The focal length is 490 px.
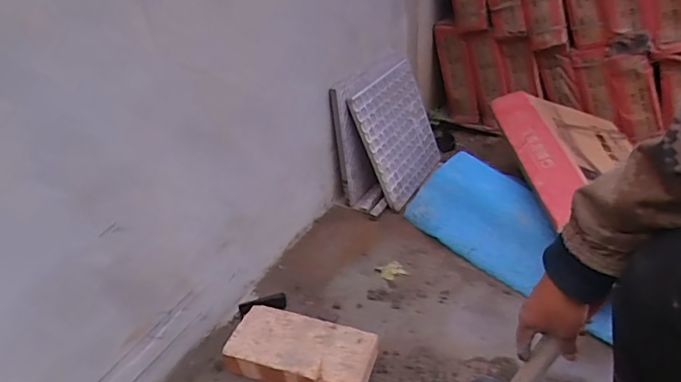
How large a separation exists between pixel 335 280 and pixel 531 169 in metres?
0.482

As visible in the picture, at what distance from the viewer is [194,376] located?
84.3cm

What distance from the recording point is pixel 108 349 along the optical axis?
73.1cm

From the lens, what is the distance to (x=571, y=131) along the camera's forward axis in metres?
1.162

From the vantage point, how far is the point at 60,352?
67.2cm

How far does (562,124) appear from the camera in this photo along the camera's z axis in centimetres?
116.0

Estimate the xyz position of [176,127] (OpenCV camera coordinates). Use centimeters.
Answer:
(-22.8, -8.9, 71.3)

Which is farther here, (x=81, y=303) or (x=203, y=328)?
(x=203, y=328)

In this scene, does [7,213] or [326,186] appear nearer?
[7,213]

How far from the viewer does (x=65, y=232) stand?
62.4cm

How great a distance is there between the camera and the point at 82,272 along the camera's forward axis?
66.5 centimetres

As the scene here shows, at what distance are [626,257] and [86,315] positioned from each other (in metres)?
0.669

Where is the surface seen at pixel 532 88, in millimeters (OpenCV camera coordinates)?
(563, -300, 1404)

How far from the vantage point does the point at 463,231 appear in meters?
1.061

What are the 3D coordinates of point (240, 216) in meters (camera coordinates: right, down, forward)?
(-0.180, 0.047, 0.911)

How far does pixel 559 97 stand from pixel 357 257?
78.0 cm

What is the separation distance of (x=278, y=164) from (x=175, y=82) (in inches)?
13.45

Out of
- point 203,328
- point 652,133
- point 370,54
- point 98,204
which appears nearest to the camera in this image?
point 98,204

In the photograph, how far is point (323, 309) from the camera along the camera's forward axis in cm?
93.3

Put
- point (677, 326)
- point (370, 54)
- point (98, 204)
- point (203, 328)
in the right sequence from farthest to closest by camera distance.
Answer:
point (370, 54), point (203, 328), point (98, 204), point (677, 326)

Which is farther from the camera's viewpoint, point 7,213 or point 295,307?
point 295,307

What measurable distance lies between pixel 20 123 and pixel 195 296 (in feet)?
1.343

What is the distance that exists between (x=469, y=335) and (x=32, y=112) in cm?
73.5
